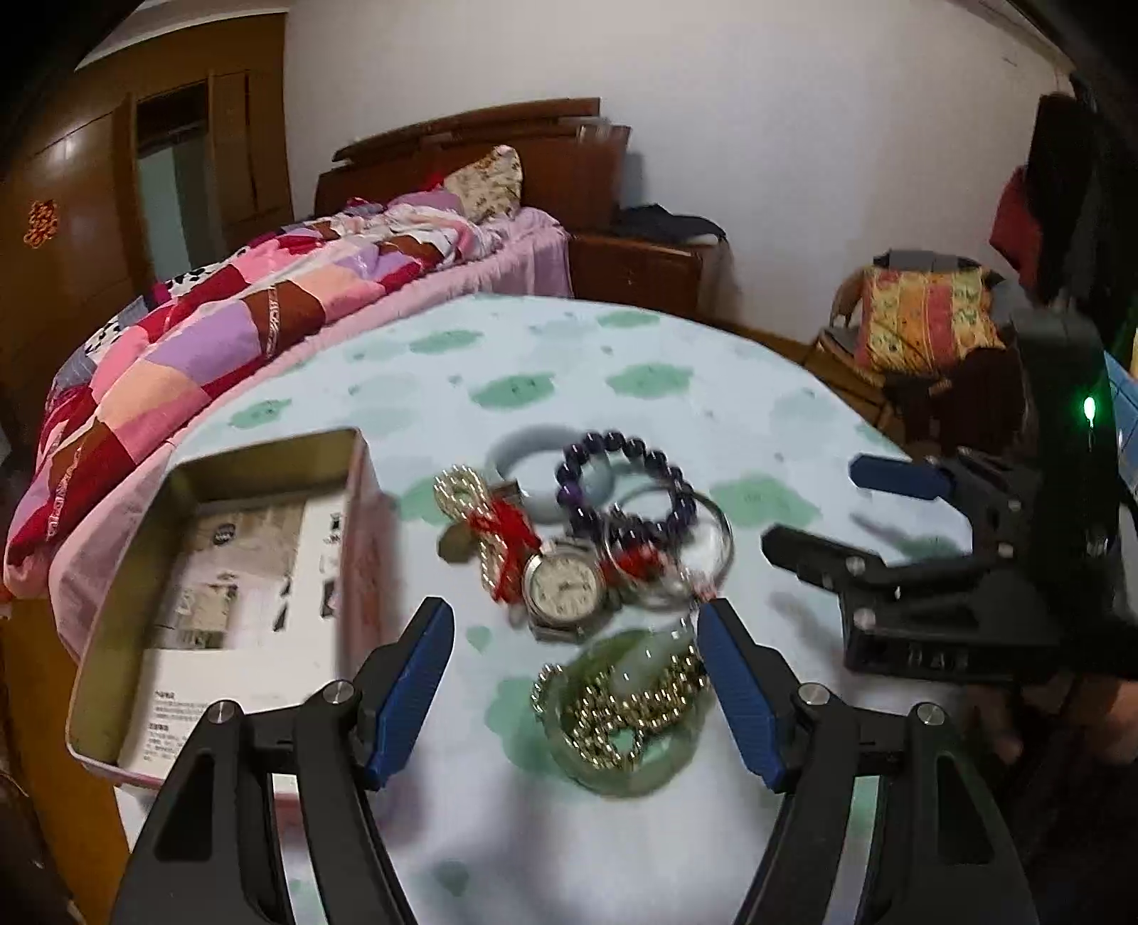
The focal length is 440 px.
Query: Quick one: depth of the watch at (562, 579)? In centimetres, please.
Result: 18.6 cm.
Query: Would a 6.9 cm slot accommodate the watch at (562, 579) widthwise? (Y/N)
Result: Y
